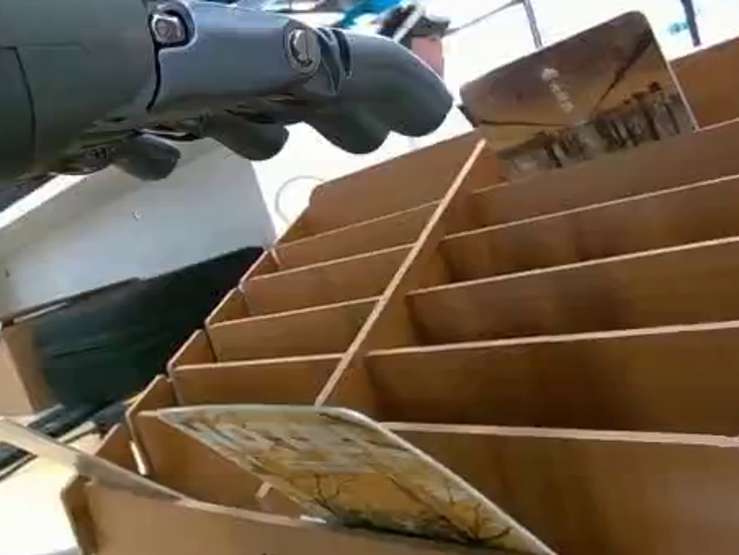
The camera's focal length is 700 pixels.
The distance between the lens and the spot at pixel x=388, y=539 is 13.2cm.
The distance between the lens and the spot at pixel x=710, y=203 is 16.8cm.
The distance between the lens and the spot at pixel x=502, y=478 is 13.8cm.
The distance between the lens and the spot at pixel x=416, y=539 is 12.9cm.
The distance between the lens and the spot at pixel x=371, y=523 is 13.7cm.
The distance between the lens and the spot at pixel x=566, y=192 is 21.2cm.
